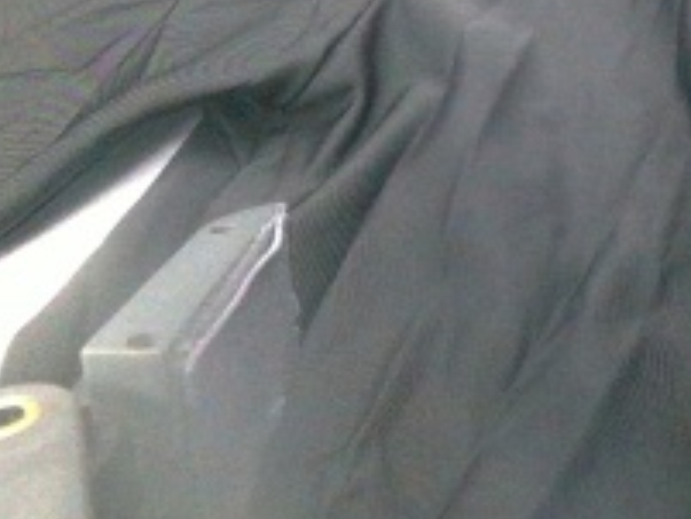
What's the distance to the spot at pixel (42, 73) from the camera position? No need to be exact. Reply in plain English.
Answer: I'd estimate 235 mm.
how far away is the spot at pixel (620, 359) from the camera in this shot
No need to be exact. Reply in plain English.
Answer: About 140 mm from the camera.
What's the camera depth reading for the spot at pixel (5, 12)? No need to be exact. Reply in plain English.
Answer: It's roughly 257 mm from the lens.
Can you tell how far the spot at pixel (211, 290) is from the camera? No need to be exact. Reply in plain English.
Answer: It's about 79 mm away.
